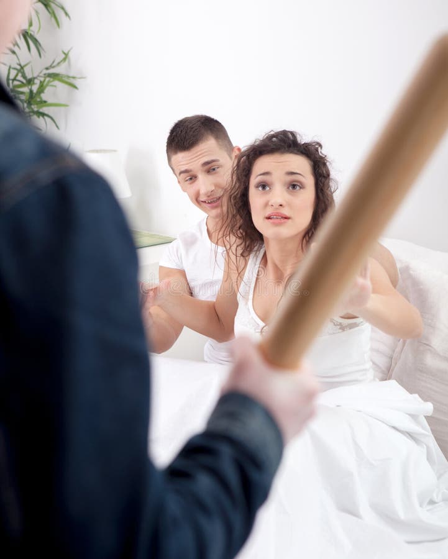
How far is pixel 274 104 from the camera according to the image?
2061 millimetres

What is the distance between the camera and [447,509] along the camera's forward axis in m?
1.17

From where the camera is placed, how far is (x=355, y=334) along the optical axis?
1395mm

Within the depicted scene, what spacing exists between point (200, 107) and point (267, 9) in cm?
47

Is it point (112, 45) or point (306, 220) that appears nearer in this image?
point (306, 220)

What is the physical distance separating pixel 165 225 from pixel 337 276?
2.34 meters

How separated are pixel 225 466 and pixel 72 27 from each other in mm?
3039

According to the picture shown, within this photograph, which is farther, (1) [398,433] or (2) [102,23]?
(2) [102,23]

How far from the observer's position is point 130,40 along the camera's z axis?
8.71 ft

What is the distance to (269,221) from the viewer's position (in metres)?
1.47

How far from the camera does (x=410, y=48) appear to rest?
168 cm

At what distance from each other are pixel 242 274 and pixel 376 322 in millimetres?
470

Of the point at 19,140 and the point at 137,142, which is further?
the point at 137,142

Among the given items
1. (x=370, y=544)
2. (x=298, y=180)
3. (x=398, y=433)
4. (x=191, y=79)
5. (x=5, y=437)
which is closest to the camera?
(x=5, y=437)

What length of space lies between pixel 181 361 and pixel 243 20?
132cm

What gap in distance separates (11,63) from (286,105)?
1886 mm

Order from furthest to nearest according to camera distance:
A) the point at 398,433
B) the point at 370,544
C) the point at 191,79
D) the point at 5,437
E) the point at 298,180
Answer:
the point at 191,79, the point at 298,180, the point at 398,433, the point at 370,544, the point at 5,437

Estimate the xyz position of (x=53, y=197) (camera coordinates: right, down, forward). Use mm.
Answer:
(-76, -36, 261)

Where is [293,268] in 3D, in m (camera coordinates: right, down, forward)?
(0.18, -0.03, 1.52)

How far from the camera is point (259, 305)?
151cm

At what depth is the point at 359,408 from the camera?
1.24m

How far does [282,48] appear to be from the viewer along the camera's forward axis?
2020mm

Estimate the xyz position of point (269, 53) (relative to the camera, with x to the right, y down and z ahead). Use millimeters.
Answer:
(159, -791, 2068)
